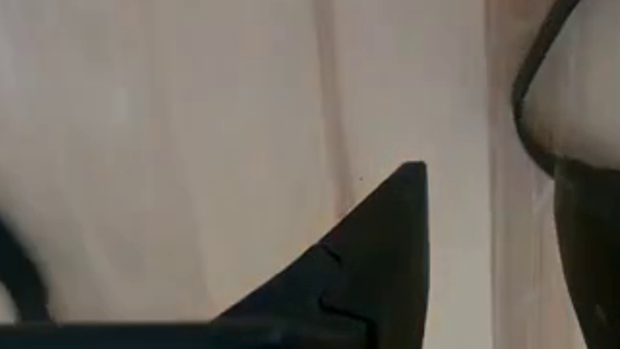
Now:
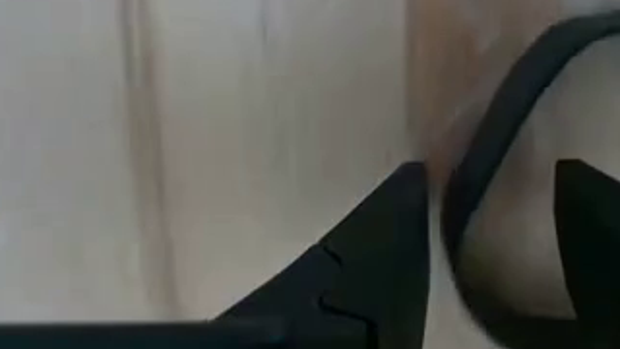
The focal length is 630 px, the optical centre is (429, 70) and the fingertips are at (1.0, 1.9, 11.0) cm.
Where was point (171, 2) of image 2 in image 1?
out of view
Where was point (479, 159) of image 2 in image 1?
[531, 61]
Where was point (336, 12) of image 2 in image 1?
out of view
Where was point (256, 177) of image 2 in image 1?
[392, 77]
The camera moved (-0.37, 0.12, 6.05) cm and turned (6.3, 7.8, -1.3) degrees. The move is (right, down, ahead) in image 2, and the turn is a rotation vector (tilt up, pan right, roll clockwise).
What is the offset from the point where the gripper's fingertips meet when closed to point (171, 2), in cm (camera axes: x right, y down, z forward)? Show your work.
Match in image 1: out of view, so can't triangulate
Depth ≈ 9.9 cm
Right of the camera = (x - centre x) × depth / focal length = (171 - 429) × 9.9 / 630 = -4.1 cm
Down from the camera = (y - centre y) × depth / focal length = (2 - 70) × 9.9 / 630 = -1.1 cm
Offset = (right, down, depth) - fingertips = (-4.1, -1.1, 9.9) - (1.0, 1.9, 11.0) = (-5.1, -3.0, -1.1) cm
Would closing now pinch that exact spot? no
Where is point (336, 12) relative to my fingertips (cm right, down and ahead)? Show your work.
Match in image 1: out of view, so can't triangulate
Depth ≈ 10.2 cm
Right of the camera = (x - centre x) × depth / focal length = (336 - 429) × 10.2 / 630 = -1.5 cm
Down from the camera = (y - centre y) × depth / focal length = (12 - 70) × 10.2 / 630 = -0.9 cm
Offset = (right, down, depth) - fingertips = (-1.5, -0.9, 10.2) - (1.0, 1.9, 11.0) = (-2.5, -2.8, -0.8) cm
Would closing now pinch that exact spot? no
